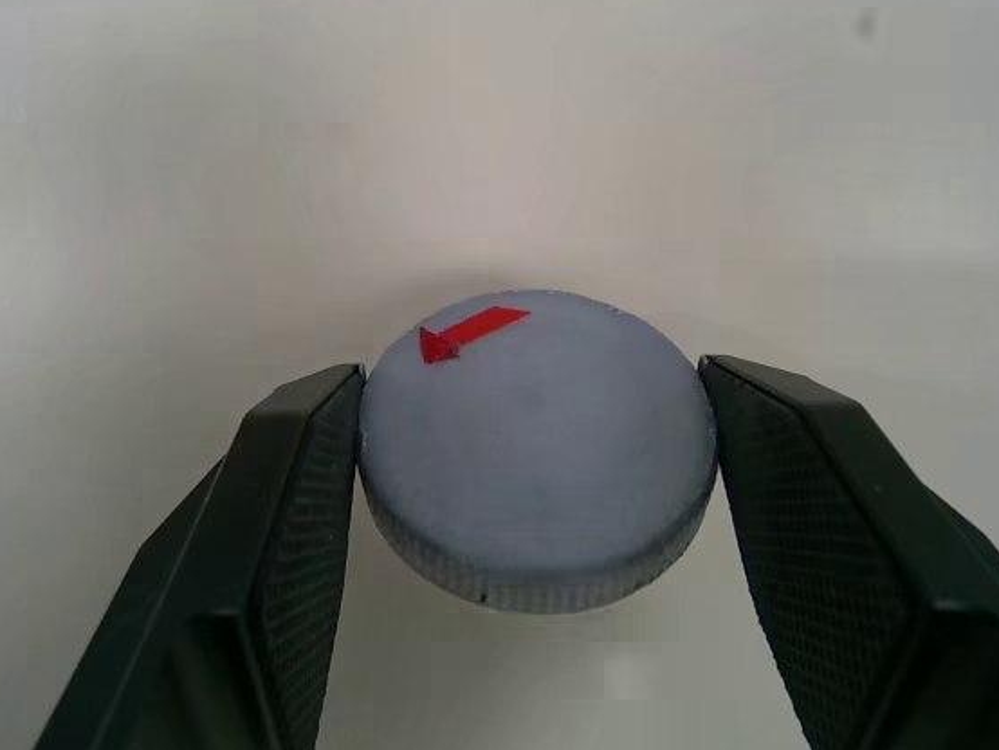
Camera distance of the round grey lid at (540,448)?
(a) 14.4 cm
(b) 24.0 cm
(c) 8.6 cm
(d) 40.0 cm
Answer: c
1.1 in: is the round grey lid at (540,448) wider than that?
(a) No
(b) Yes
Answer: b
